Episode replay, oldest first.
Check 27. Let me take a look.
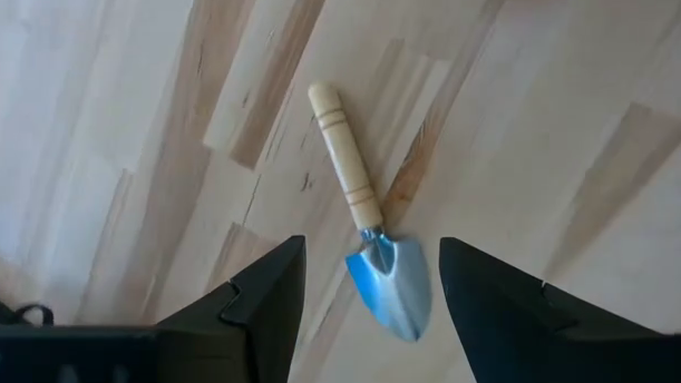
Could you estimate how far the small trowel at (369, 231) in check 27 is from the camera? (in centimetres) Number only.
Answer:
22.1
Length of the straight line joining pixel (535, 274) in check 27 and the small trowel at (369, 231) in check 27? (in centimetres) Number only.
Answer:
10.1
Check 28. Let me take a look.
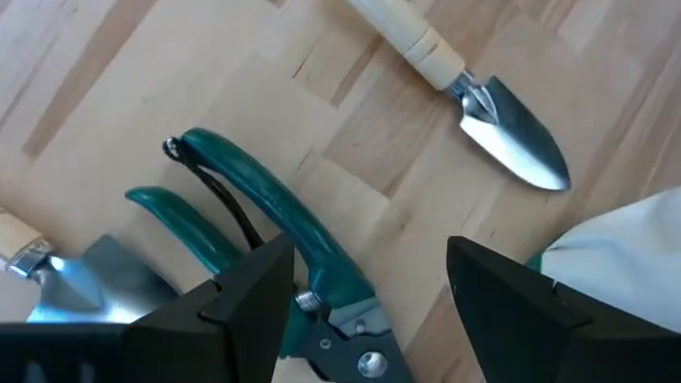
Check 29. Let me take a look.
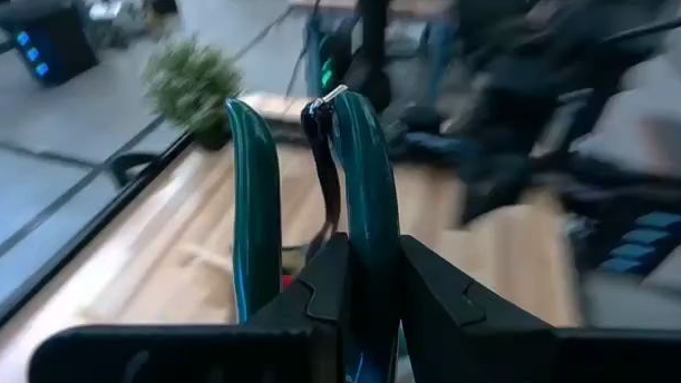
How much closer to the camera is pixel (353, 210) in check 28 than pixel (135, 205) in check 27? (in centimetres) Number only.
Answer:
11.5
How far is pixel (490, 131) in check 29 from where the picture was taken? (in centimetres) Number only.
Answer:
31.2
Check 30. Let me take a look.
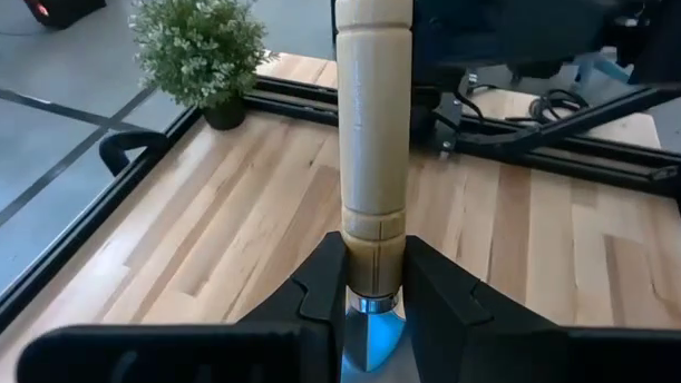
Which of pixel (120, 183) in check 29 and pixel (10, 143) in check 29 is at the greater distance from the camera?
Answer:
pixel (10, 143) in check 29
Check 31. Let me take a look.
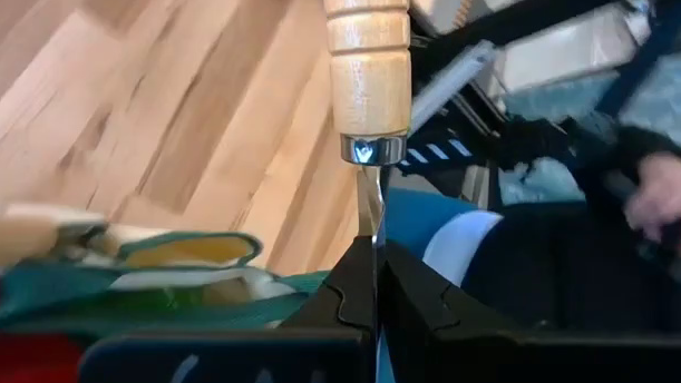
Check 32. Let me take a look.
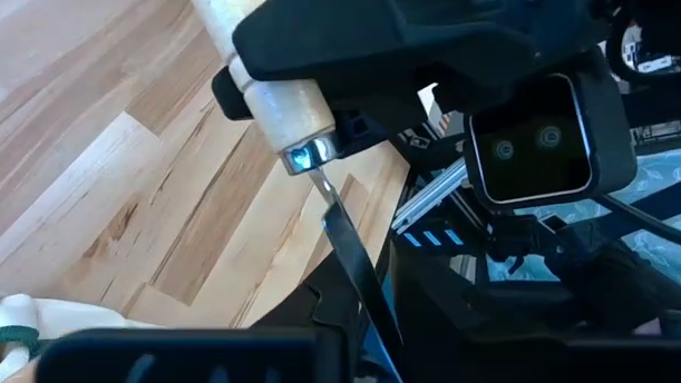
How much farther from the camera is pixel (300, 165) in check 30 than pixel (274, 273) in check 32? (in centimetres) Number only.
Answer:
19.3
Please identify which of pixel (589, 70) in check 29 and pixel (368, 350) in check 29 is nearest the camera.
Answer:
pixel (368, 350) in check 29
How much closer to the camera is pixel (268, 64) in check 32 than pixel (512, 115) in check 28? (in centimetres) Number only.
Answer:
9.5
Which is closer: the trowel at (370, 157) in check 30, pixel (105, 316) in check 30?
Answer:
trowel at (370, 157) in check 30
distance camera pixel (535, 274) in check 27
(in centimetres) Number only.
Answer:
21.1
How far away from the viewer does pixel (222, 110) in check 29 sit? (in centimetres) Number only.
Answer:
63.4
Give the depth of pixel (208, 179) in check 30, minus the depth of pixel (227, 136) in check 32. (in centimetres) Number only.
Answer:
19.4
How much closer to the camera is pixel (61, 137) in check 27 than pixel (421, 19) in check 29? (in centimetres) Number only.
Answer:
125.6
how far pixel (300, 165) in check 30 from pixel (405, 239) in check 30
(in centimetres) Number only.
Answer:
46.1
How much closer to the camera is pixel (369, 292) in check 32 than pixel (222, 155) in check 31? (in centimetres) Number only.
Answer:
23.1
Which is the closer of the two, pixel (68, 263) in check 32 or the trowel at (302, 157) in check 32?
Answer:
trowel at (302, 157) in check 32
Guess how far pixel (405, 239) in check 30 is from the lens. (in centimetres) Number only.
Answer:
9.7
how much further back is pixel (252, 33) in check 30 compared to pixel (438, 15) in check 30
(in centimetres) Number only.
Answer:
34.9
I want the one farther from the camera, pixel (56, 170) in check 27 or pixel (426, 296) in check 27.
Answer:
pixel (56, 170) in check 27
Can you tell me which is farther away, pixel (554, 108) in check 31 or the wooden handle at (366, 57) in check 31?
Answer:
pixel (554, 108) in check 31
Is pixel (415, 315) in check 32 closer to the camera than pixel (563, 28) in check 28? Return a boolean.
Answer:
true
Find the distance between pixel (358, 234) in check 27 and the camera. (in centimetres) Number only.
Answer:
23.5
